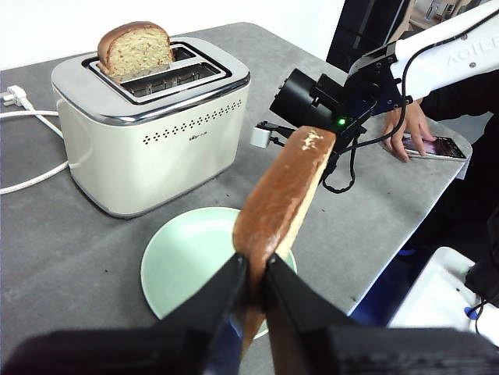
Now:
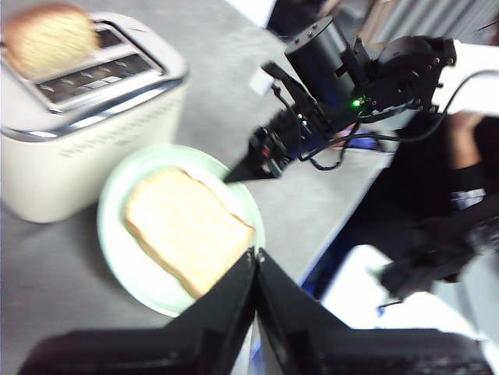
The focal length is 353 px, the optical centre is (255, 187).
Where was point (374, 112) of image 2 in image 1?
moved
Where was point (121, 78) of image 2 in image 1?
[191, 81]
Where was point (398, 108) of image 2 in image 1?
moved
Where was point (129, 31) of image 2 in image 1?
[198, 47]
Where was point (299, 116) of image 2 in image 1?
moved
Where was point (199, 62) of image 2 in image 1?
[261, 89]
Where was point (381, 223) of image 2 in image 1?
[466, 245]
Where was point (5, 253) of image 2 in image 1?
[92, 241]
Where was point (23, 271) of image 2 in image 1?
[105, 256]
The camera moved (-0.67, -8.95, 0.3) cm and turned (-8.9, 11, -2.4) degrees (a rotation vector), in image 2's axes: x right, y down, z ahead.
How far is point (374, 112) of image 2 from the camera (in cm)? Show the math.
In image 1: it moved, so can't triangulate
Depth by eye ≈ 37.9 cm
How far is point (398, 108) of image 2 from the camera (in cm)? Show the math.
In image 1: it moved, so can't triangulate
Depth by eye ≈ 37.1 cm
